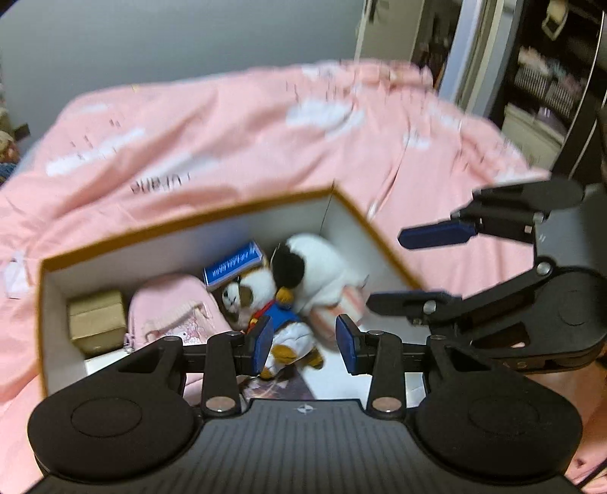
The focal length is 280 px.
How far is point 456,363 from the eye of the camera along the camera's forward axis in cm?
8.1

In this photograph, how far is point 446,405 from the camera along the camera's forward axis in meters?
0.05

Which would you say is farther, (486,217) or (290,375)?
(290,375)

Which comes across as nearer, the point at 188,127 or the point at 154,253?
the point at 154,253

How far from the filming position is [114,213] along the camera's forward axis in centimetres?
33.0

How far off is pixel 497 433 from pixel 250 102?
23.23 inches

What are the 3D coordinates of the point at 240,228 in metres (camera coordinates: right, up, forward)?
(-0.063, 0.026, 0.272)

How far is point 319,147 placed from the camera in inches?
19.74

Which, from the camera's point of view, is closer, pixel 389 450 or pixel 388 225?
pixel 389 450

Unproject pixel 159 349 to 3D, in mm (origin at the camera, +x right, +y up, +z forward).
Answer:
(-51, -33, 86)

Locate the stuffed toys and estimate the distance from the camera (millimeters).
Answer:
(290, 285), 255 millimeters

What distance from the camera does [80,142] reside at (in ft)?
1.59

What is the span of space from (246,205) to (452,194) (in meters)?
0.31

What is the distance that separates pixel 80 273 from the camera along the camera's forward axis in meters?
0.19

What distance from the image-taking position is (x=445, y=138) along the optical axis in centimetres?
65.5

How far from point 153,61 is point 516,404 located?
1948mm

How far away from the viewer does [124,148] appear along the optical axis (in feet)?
1.24

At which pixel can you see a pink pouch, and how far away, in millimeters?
(171, 319), 217 millimeters

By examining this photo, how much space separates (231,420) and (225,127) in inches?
19.77
